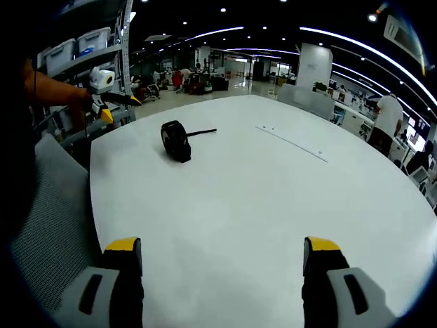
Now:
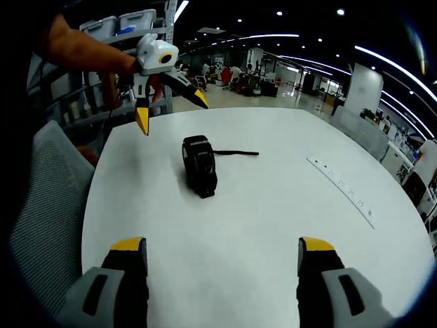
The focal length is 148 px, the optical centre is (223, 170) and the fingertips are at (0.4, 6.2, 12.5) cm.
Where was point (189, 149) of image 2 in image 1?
[168, 130]
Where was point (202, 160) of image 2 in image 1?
[178, 134]
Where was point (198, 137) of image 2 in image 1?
[172, 121]
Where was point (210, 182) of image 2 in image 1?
[186, 151]
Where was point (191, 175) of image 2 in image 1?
[171, 150]
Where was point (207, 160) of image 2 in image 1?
[182, 134]
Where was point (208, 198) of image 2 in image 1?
[187, 162]
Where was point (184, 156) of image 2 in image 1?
[164, 137]
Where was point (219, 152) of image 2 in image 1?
[187, 134]
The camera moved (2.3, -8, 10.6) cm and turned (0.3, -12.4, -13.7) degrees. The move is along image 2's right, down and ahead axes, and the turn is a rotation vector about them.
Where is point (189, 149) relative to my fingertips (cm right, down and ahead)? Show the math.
Match in image 1: (168, 130)
Lens distortion: too large to triangulate
Estimated depth ≈ 24.1 cm
Right of the camera ≈ -5.7 cm
Down from the camera ≈ -3.5 cm
From the fingertips = (right, down, depth) − fingertips = (-5.7, -3.5, 24.1) − (0.4, 6.2, 12.5) = (-6.1, -9.7, 11.6) cm
Between the fingers? no
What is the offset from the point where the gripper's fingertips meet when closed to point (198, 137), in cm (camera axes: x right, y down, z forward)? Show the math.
Match in image 1: (172, 121)
Lens distortion: too large to triangulate
Estimated depth ≈ 26.0 cm
Right of the camera = (x − centre x) × depth / focal length = (198 − 223) × 26.0 / 148 = -4.4 cm
Down from the camera = (y − centre y) × depth / focal length = (137 − 170) × 26.0 / 148 = -5.8 cm
From the fingertips = (right, down, depth) − fingertips = (-4.4, -5.8, 26.0) − (0.4, 6.2, 12.5) = (-4.8, -12.0, 13.5) cm
Between the fingers? no
